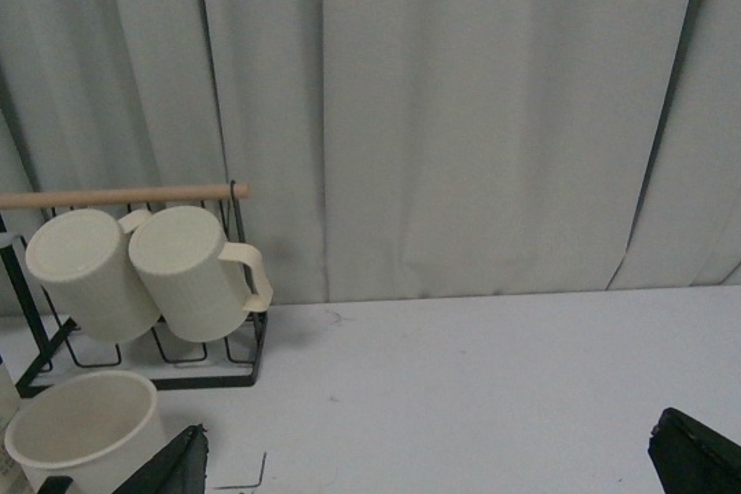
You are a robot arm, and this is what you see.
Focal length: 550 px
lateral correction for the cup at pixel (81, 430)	left
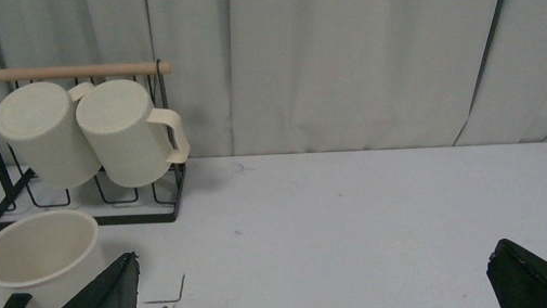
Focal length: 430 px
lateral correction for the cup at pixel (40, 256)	left
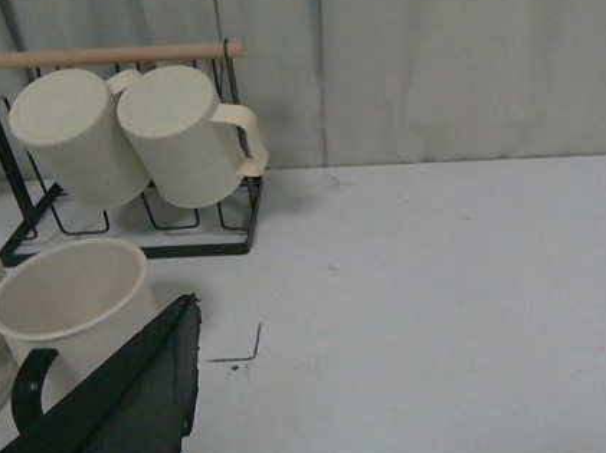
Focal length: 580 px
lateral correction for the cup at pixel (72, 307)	left
